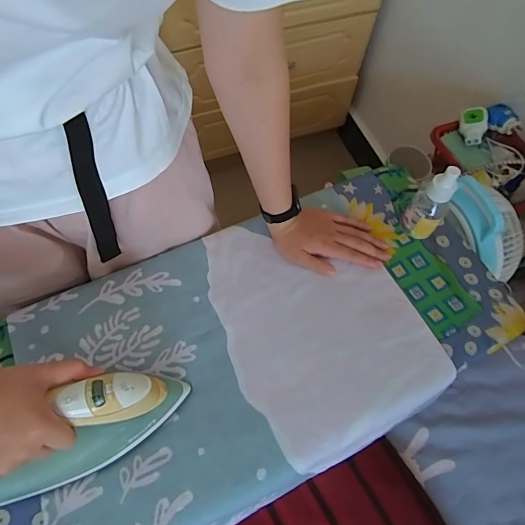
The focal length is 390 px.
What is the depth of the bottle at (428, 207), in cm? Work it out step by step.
Edges: (456, 167), (410, 237)
True size ≈ 11.0 cm
Apparent size = √((456 − 410)² + (237 − 167)²) = 84 px
Depth = focal length × true size / apparent size = 390 × 11.0 / 84 = 51.1 cm
